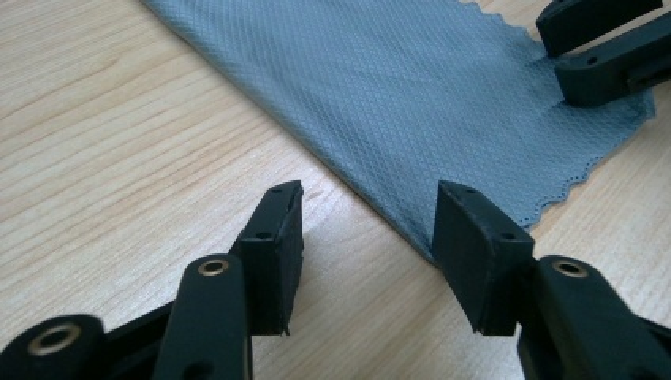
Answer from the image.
- At what distance from the camera does the spot at pixel (268, 171) appear? [centimeters] Number only.
= 12.4
- Find the distance between the spot at pixel (459, 222) and the camera. [centimeters] Number only.
= 7.9
- Please estimate how far the spot at pixel (201, 263) lies from the spot at pixel (171, 284). [centimeters] Number only.
= 4.5
- What is the depth value of the spot at pixel (201, 263)? [centimeters] Number only.
= 6.7
- what is distance between the spot at pixel (459, 222) and the spot at pixel (344, 238)
[centimeters] Number only.
= 4.2
- What is the distance between the spot at pixel (268, 171) and the spot at pixel (331, 323), measured point to point? [centimeters] Number only.
= 5.7
- whether the spot at pixel (203, 201) is farther from the viewer than the spot at pixel (331, 323)
(Y/N)
= Y
- From the camera, how far is the spot at pixel (171, 284)? [centimeters] Number only.
= 10.3
